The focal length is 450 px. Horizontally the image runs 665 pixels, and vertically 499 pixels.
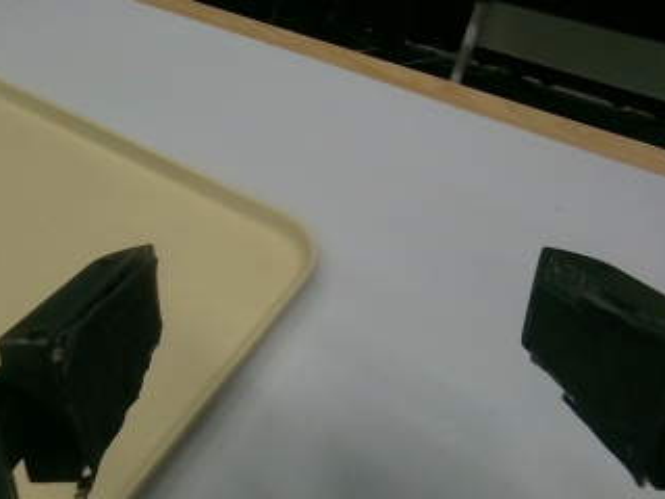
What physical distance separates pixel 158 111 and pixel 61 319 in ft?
1.046

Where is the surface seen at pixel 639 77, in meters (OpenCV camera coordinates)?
(0.938, -0.528, 1.460)

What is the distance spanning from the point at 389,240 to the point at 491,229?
6.9 cm

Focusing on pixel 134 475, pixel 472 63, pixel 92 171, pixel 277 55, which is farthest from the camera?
pixel 472 63

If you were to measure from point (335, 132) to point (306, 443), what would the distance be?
0.786 feet

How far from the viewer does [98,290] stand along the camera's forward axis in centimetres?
6.9

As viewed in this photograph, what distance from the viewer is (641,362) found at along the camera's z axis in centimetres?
7.1

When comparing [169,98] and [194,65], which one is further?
[194,65]

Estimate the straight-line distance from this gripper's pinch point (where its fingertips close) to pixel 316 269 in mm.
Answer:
137

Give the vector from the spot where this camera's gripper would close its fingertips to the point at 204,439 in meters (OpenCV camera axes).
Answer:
(-0.051, 0.069, 0.063)

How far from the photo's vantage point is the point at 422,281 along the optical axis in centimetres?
25.4

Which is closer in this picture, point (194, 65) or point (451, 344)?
point (451, 344)

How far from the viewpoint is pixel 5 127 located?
297 mm

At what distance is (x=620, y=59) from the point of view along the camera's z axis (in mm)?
1447

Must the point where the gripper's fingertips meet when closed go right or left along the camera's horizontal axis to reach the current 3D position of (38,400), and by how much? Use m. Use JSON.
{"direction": "left", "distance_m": 0.040}

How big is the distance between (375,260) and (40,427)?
210mm

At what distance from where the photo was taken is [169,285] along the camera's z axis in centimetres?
22.4

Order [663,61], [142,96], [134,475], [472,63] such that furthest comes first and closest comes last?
[472,63], [663,61], [142,96], [134,475]

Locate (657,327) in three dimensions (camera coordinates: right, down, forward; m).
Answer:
(0.047, 0.011, 0.069)

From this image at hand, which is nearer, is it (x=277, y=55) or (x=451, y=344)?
(x=451, y=344)

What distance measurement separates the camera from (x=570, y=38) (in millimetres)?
1457

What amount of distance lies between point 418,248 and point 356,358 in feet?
0.288

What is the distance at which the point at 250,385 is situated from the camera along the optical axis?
0.195 meters

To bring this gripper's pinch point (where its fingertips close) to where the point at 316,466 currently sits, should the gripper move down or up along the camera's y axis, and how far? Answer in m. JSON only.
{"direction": "down", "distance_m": 0.079}

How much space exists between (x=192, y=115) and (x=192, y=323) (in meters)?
0.196

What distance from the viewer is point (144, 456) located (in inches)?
6.48

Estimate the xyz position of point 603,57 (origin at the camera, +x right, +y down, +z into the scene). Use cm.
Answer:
(83.6, -59.6, 146.1)
